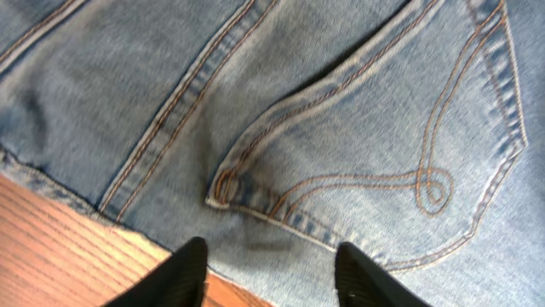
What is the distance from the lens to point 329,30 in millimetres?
129

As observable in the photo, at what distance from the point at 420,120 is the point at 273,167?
0.272ft

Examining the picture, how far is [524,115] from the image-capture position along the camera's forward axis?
0.15 meters

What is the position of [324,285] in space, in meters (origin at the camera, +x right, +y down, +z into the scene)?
(0.032, 0.082, 0.174)

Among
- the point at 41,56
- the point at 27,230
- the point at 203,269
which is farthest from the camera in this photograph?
the point at 27,230

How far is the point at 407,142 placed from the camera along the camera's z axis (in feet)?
0.50

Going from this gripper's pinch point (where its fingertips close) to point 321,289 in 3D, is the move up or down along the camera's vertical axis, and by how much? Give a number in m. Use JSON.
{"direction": "down", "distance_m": 0.052}

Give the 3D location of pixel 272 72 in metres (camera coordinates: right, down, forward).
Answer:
(-0.001, -0.040, 0.133)

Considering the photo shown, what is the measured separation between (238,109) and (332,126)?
0.163ft

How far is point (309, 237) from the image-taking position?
0.16m

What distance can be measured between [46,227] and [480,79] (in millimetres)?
250

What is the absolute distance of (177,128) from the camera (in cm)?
13.7

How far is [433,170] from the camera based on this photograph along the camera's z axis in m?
0.16

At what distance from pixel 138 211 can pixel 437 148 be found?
0.553ft

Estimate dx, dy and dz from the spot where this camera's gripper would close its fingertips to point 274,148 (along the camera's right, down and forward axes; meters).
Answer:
(0.002, -0.037, 0.050)

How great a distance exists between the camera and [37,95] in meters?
0.12

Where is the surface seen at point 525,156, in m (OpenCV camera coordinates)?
(0.153, 0.001, 0.166)

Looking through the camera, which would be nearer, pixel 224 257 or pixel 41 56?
pixel 41 56

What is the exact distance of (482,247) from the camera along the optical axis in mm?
187

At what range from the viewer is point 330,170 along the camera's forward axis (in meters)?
0.15

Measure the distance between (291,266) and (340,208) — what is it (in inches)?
1.79

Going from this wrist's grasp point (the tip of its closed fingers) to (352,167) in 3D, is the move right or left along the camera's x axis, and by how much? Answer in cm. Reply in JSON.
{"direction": "right", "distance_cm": 4.5}

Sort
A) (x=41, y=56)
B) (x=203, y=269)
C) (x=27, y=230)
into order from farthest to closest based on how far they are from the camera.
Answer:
(x=27, y=230)
(x=41, y=56)
(x=203, y=269)

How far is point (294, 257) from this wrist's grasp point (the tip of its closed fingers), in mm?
75

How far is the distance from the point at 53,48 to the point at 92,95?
25 millimetres

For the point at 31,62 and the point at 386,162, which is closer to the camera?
the point at 31,62
